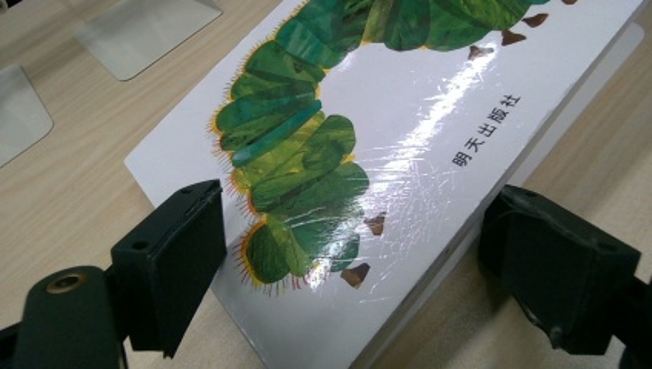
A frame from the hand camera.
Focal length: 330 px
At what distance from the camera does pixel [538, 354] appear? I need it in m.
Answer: 0.086
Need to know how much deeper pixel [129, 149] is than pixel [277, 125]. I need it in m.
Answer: 0.064
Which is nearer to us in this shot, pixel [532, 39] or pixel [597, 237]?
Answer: pixel [597, 237]
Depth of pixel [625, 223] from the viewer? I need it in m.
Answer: 0.098
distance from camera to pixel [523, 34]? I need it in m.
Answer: 0.096
